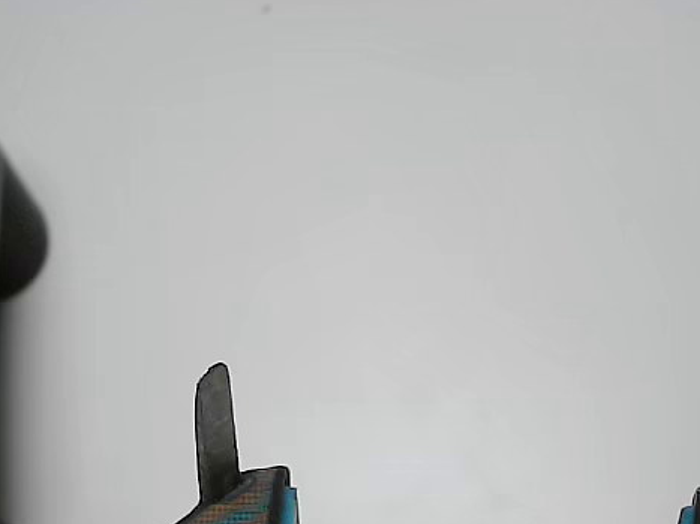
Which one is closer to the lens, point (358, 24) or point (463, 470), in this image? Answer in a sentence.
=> The nearer one is point (463, 470).
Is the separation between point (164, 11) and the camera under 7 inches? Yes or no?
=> No.
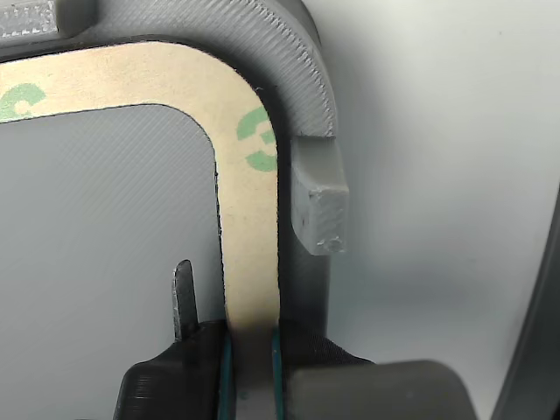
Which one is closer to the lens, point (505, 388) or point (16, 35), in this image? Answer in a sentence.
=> The nearer one is point (16, 35).
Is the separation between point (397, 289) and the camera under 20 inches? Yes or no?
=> Yes.
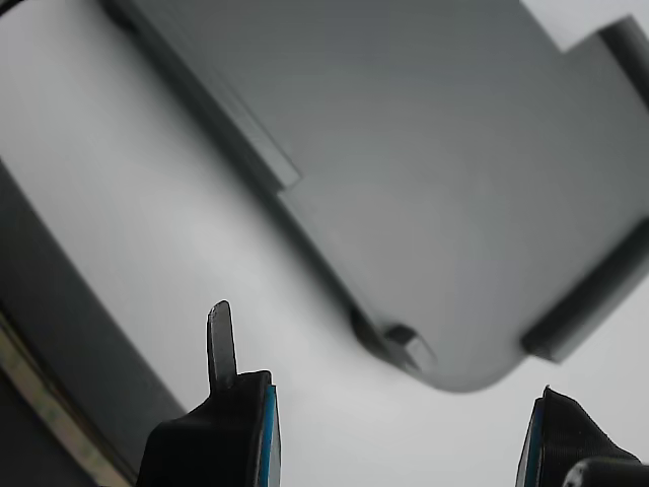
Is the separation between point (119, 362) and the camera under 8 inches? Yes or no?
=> No.
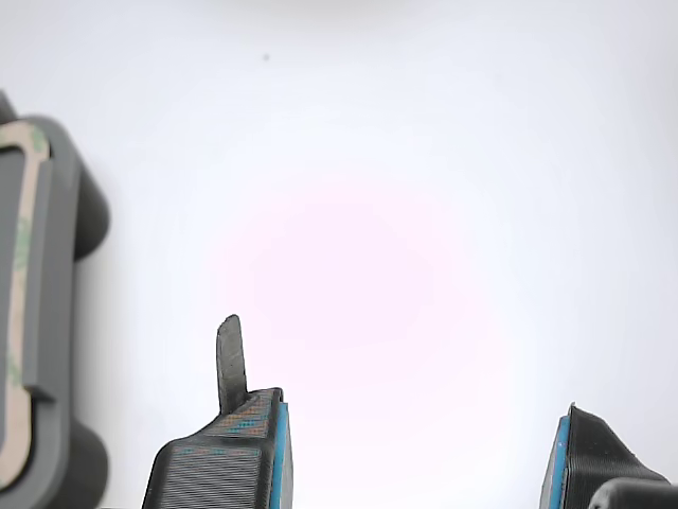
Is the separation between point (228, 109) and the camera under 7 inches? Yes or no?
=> No.
